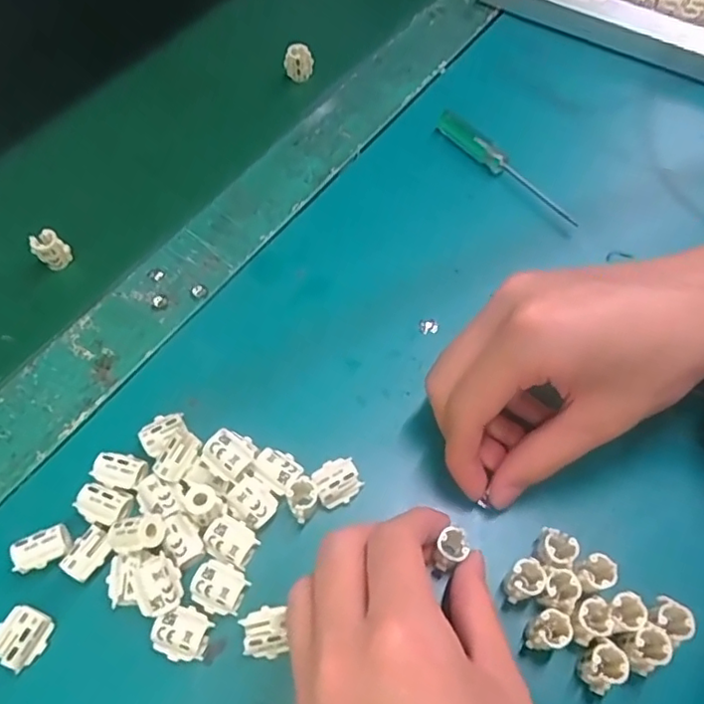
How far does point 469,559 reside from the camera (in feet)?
0.862

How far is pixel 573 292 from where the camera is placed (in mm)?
247

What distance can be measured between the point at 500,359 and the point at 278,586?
139mm

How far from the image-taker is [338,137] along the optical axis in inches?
15.97

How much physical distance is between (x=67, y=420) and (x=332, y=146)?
237 millimetres

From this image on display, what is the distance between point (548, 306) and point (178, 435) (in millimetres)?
174

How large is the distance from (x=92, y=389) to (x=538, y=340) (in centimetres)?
22.3

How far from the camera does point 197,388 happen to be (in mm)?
318

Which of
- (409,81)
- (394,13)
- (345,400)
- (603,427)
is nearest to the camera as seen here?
(603,427)

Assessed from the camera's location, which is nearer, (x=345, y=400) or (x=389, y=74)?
(x=345, y=400)

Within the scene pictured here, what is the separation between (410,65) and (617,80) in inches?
6.36

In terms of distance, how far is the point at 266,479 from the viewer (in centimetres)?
28.4

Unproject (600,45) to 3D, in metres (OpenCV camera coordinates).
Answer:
(0.185, -0.228, 0.450)

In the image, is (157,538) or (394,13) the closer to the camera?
(157,538)

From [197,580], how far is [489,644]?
0.123m

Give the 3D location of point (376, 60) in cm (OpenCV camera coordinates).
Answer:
(1.8, -21.7, 45.0)

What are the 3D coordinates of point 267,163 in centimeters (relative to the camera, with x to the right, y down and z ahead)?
(-5.5, -12.2, 39.3)

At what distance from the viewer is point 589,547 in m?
0.310

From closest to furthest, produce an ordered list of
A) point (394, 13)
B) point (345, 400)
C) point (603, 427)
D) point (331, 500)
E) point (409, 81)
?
point (603, 427) → point (331, 500) → point (345, 400) → point (409, 81) → point (394, 13)

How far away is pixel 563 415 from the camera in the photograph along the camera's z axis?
0.258 meters

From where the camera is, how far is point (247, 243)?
0.364 m

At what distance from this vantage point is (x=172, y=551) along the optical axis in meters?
0.266

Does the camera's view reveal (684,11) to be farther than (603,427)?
Yes
